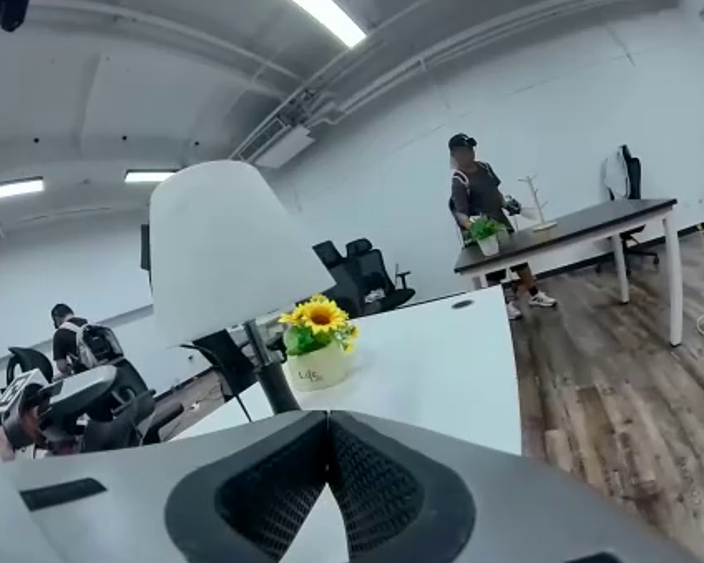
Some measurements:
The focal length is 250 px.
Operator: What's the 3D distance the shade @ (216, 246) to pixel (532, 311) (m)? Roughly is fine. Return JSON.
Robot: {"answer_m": 2.7}
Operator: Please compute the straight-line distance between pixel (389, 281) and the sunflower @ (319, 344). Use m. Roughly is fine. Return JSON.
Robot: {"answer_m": 2.6}
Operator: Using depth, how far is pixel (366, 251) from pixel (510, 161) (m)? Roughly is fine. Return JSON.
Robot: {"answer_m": 2.0}
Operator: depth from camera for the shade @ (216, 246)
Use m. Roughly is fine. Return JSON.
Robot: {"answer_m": 0.2}
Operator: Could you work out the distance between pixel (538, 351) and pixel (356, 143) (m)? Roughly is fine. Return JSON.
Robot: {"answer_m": 3.2}
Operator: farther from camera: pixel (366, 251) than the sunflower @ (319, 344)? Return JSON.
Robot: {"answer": true}
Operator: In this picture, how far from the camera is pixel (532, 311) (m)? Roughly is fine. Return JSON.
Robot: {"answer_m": 2.1}
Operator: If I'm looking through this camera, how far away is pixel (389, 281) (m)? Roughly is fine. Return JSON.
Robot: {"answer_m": 3.1}
